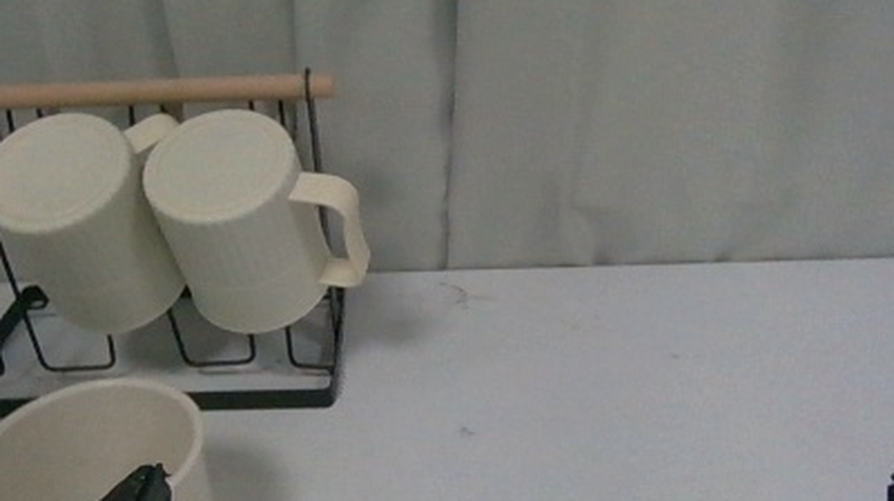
Planning a pinch grasp on the cup at <230, 192>: how wide is it?
(1) 16.2 centimetres (2) 8.8 centimetres
Answer: 2
